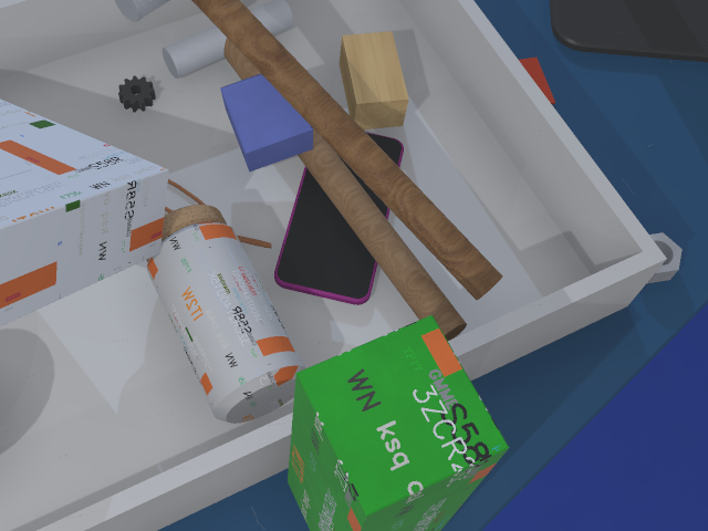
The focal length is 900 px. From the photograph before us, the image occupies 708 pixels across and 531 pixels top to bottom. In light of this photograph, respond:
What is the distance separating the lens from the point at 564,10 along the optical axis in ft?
2.624

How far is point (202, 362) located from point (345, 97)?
279 mm

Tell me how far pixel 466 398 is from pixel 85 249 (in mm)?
246

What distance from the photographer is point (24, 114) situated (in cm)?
60.8

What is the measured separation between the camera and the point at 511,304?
2.192 ft

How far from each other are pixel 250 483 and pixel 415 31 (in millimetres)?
414

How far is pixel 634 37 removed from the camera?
2.598 ft

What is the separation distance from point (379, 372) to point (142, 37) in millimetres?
454

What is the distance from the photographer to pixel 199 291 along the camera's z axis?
0.580 meters

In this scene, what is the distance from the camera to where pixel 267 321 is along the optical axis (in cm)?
58.0

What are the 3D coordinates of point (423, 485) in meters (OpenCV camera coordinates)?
(0.030, 0.097, 0.400)

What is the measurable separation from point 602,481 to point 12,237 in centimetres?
106.0

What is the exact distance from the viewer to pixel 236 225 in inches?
26.75

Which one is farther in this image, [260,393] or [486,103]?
[486,103]

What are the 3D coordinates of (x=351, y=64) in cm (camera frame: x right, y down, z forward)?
(-0.2, -15.9, 71.6)

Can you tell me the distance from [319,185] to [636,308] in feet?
0.834

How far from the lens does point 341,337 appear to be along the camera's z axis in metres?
0.644

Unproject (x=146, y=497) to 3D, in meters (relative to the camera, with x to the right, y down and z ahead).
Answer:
(-0.118, 0.132, 0.509)

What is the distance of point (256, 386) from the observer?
1.825 feet
